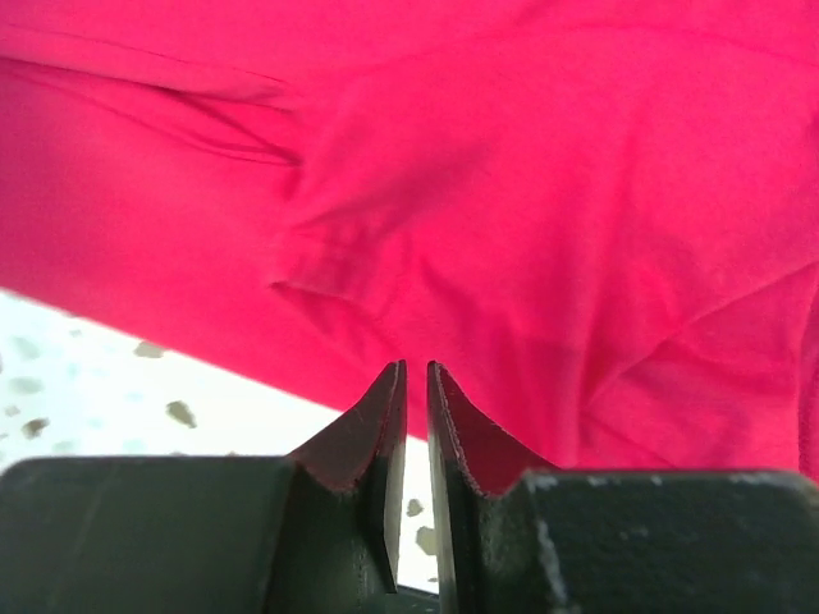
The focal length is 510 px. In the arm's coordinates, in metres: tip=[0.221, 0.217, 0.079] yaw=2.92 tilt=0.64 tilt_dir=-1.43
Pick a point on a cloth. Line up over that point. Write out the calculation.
Cloth: at (553, 198)
Where the gripper would land: (453, 319)
Gap right in the image: about 0.036 m
Gap up in the image: about 0.049 m
Image right, in the arm's axes = (cos(yaw), sin(yaw)) = (cos(2.92), sin(2.92)) = (-0.976, 0.220)
Image up, in the arm's axes = (-sin(yaw), cos(yaw)) = (-0.220, -0.976)
Move = gap right * image right + gap up * image up = 0.036 * (-0.976, 0.220) + 0.049 * (-0.220, -0.976) = (-0.046, -0.040) m
Target = tip + move = (0.221, 0.217) + (-0.046, -0.040) = (0.175, 0.177) m
Distance to move = sqrt((-0.046)^2 + (-0.040)^2) = 0.061 m
Lined up to begin with (within 0.02 m)? 0.061 >= 0.02, so no
